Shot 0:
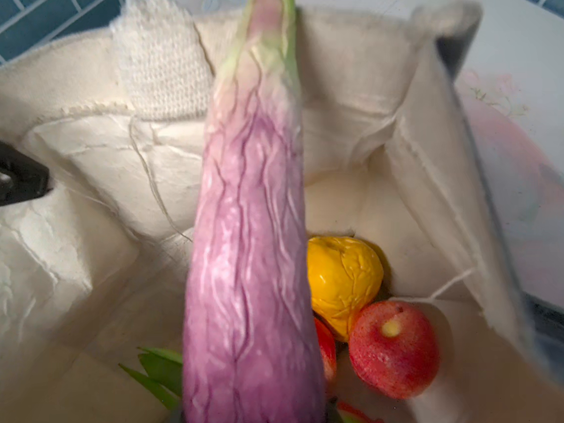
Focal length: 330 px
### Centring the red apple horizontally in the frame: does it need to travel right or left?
left

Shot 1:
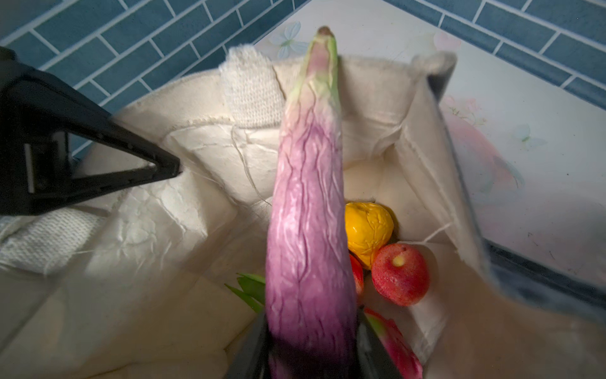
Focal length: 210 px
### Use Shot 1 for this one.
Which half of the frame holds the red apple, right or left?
right

